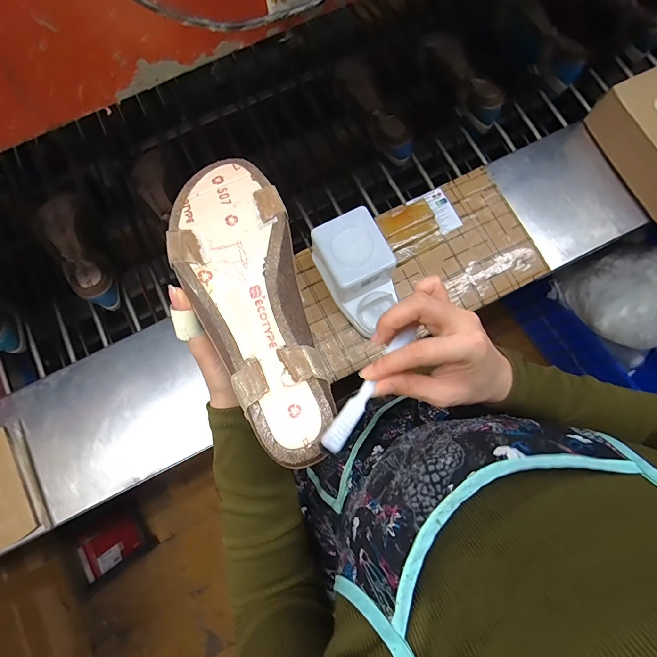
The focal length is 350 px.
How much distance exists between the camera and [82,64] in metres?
0.244

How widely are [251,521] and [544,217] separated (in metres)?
0.701

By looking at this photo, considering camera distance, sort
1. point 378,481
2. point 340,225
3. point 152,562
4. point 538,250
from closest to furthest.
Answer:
point 378,481, point 340,225, point 538,250, point 152,562

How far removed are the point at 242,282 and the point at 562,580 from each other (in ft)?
0.804

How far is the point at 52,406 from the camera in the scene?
0.595 m

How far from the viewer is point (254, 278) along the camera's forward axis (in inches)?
10.18

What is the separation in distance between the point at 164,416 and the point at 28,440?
22.9cm

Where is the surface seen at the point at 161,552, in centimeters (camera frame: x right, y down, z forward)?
(-62.5, 83.9, 130.8)

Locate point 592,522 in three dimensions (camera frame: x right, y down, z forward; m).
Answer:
(0.132, 0.097, 0.174)

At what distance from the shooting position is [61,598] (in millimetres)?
859

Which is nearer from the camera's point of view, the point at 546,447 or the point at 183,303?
the point at 546,447

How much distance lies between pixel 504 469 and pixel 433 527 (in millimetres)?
51

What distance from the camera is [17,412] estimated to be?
1.969 feet

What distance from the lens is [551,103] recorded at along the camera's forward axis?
0.764 m

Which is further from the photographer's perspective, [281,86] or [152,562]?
[152,562]

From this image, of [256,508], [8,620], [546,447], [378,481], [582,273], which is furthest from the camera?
[582,273]

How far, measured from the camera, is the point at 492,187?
65.4 cm

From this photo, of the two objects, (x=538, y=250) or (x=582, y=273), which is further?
(x=582, y=273)

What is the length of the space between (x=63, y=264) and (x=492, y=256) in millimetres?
778

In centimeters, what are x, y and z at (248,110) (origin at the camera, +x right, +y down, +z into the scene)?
(-21.8, -59.6, 95.1)

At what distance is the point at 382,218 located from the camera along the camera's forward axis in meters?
0.619

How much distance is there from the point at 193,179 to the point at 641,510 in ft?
1.196

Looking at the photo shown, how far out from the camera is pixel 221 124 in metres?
0.966
